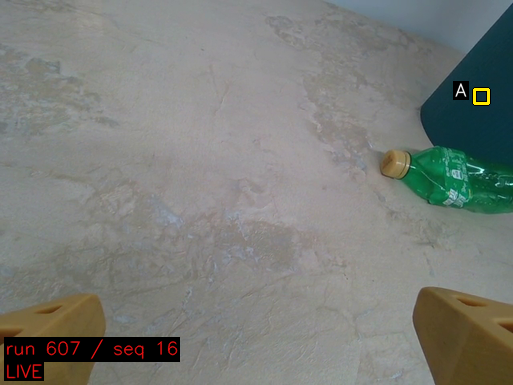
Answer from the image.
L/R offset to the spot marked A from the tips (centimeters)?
27.0cm right
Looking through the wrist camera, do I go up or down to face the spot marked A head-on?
Up
